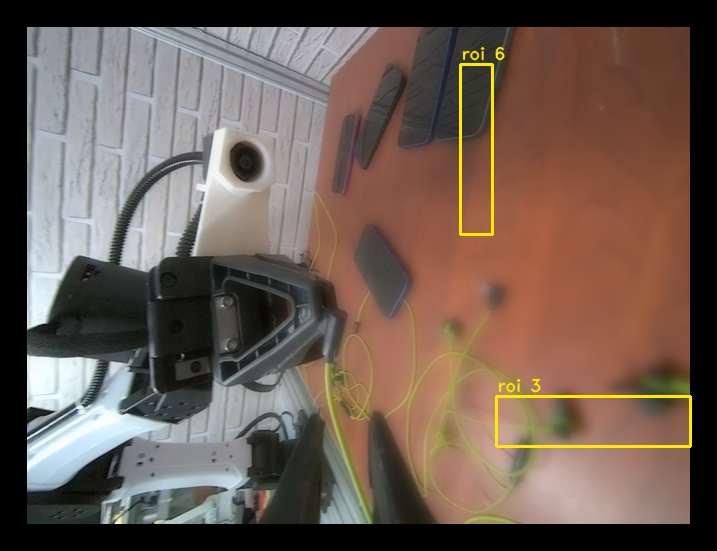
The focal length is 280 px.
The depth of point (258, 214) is nineteen centimetres.
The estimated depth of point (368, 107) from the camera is fifty centimetres.
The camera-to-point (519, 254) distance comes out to twenty-four centimetres.
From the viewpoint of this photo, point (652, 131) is eighteen centimetres away.
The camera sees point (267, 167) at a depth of seventeen centimetres.
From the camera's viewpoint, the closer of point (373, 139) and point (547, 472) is point (547, 472).
